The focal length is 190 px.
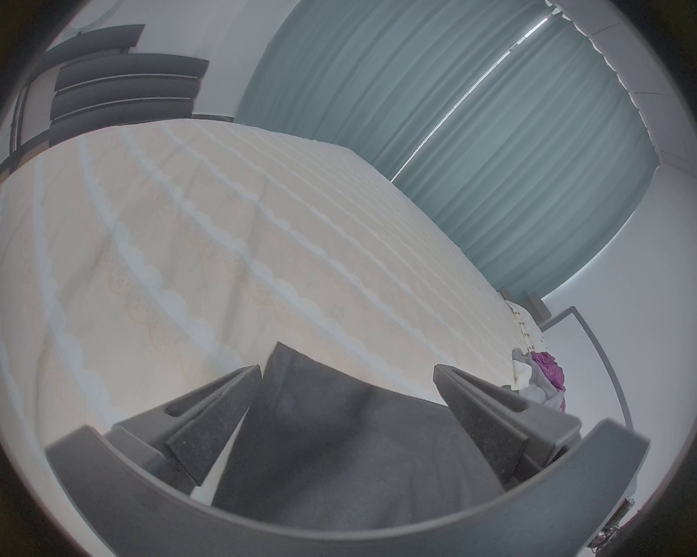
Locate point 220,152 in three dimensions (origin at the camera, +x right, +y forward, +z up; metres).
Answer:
(-0.218, 0.244, 0.215)

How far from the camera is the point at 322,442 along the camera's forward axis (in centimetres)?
10.3

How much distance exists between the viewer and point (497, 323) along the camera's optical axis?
0.601 metres

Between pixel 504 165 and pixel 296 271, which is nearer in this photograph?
pixel 296 271

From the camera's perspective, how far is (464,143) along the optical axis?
973mm

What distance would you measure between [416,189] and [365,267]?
48.45 inches

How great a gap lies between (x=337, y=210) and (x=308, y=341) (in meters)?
0.260

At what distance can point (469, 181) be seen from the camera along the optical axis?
1.080 metres

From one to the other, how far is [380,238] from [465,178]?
3.928 feet

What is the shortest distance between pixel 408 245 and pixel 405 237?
45mm

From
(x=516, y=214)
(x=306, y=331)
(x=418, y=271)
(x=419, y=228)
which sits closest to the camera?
(x=306, y=331)

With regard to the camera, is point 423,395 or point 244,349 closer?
point 244,349

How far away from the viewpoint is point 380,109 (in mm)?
1045

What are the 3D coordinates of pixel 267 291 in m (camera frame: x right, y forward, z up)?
(-0.071, 0.157, -0.011)

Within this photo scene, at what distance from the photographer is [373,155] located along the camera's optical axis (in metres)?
1.216

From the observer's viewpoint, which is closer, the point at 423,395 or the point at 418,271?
the point at 423,395

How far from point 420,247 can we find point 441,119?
1.156 m

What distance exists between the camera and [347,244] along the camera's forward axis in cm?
28.5

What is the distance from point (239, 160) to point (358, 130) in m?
1.292

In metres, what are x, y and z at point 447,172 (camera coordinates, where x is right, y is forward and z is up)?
(0.691, 1.105, 0.735)

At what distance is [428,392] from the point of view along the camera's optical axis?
7.57 inches

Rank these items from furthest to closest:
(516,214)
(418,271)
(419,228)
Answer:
(516,214), (419,228), (418,271)

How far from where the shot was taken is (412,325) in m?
0.255
